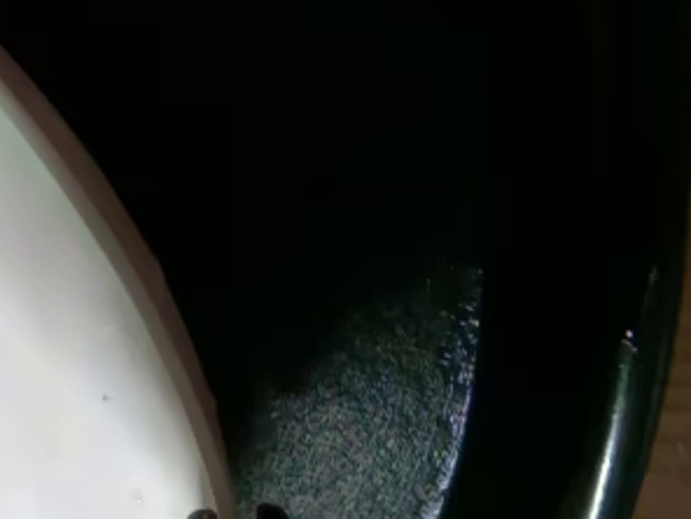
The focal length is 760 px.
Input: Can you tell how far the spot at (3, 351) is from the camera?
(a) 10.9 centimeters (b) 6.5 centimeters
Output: a
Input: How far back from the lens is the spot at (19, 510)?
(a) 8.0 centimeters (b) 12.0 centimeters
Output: b
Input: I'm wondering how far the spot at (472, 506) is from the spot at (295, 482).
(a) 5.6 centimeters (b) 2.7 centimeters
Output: b
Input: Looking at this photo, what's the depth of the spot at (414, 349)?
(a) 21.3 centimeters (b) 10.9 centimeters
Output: b
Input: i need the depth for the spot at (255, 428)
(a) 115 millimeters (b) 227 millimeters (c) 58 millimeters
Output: a
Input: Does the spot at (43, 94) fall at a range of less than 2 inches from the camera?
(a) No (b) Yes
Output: a
